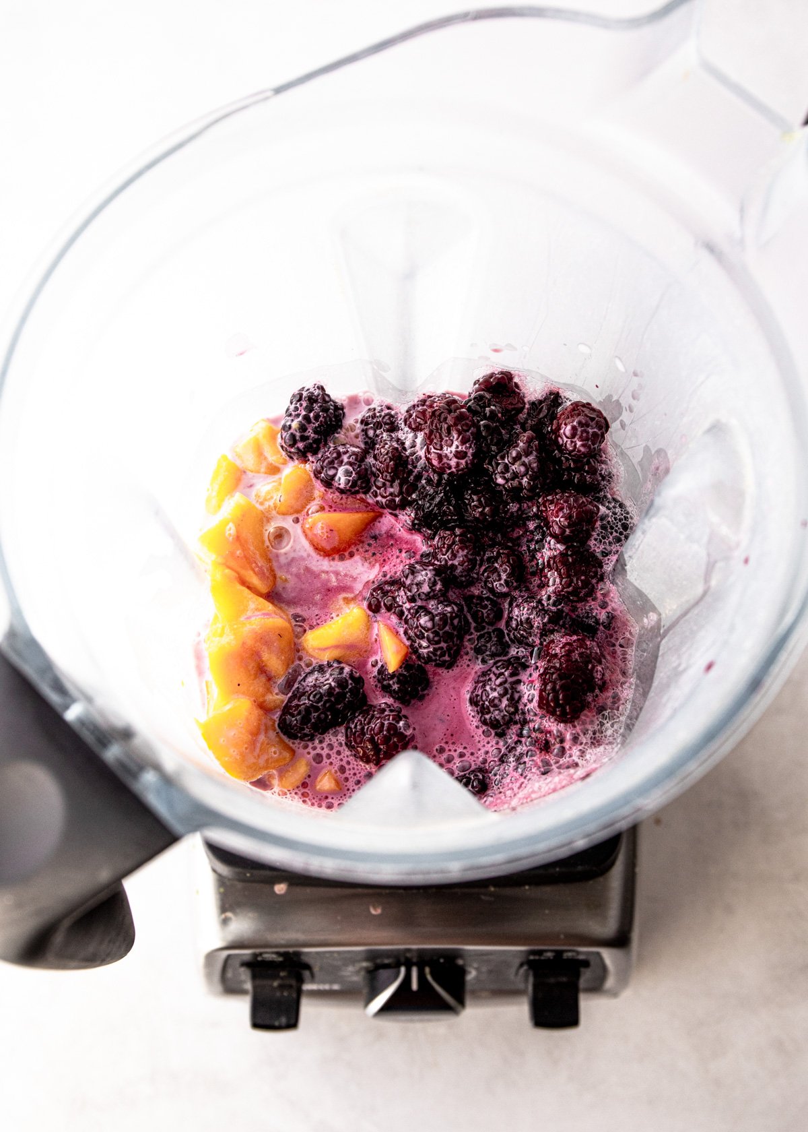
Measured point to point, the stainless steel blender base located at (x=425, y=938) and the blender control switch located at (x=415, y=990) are 34 mm apart.
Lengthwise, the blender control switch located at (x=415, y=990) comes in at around 45 mm.
